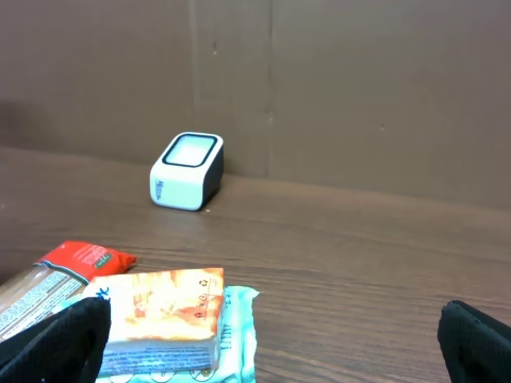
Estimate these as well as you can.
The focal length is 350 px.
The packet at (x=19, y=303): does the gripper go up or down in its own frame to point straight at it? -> down
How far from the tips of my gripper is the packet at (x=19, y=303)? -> 0.315 m
